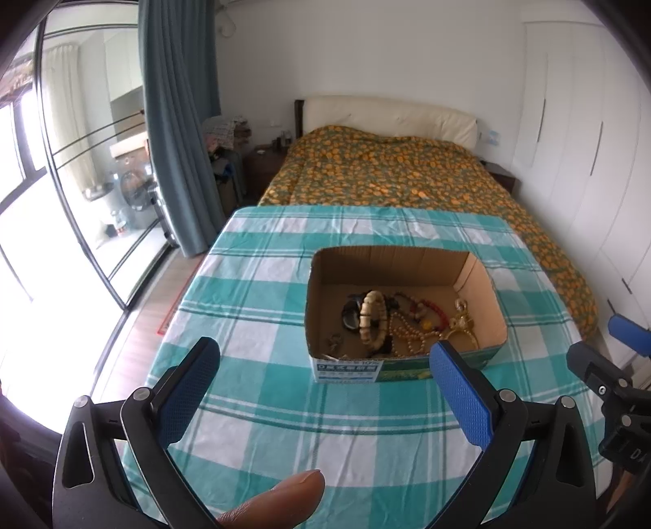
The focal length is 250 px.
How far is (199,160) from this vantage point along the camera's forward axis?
1537 millimetres

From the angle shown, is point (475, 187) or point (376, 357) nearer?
point (376, 357)

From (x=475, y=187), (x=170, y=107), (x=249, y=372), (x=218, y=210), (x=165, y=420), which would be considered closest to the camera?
(x=165, y=420)

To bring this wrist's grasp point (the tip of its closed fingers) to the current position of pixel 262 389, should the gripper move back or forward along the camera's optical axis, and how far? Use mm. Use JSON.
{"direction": "forward", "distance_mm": 200}

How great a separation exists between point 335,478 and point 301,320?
264 millimetres

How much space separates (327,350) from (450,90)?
8.384ft

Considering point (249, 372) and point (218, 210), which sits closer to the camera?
point (249, 372)

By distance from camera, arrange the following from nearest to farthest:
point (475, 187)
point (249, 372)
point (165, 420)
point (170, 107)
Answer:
point (165, 420) → point (249, 372) → point (170, 107) → point (475, 187)

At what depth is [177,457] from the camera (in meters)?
0.234

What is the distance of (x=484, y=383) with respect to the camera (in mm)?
70

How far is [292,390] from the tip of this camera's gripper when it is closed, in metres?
0.248

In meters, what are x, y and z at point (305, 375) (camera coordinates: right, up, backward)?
(-0.026, -0.156, -0.349)

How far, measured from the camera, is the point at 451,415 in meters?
0.284

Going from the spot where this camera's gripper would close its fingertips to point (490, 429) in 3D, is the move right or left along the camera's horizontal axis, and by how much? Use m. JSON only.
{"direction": "right", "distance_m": 0.051}

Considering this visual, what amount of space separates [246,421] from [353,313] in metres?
0.240

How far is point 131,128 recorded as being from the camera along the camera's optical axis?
3.965 feet

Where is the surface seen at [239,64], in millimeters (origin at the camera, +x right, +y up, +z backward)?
(-798, 1945, -1697)

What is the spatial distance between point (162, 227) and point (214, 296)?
1645 millimetres

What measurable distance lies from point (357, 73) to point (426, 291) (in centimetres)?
221.0

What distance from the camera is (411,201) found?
1.346 m

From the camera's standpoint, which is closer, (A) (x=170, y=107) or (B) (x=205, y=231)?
(A) (x=170, y=107)

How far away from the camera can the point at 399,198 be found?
1369mm

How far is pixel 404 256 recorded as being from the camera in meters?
0.425

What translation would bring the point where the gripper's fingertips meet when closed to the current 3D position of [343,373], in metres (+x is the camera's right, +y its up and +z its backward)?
(0.027, -0.102, -0.182)

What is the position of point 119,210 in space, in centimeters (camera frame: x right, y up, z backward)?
(-214.5, 62.1, -194.3)

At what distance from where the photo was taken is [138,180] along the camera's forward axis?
1641 mm

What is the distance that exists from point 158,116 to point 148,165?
77.4 centimetres
